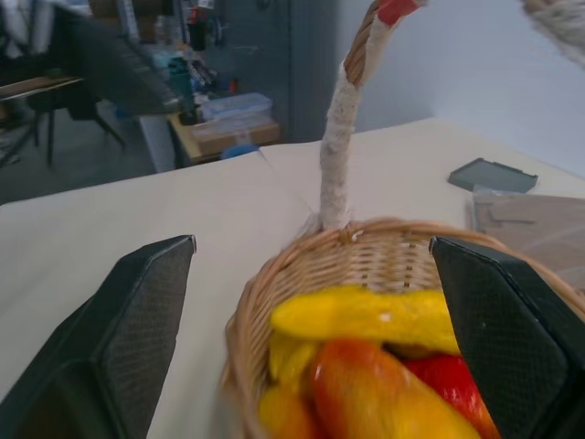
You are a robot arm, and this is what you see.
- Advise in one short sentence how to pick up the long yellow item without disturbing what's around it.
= Grip it gently across its narrow middle and lift it straight up.
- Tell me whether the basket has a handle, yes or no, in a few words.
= Yes, it has a handle.
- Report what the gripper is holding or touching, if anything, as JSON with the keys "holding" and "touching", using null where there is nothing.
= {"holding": null, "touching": null}
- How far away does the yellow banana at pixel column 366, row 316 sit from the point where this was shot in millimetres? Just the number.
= 227
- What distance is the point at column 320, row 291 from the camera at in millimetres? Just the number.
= 245
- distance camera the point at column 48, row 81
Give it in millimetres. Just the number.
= 154
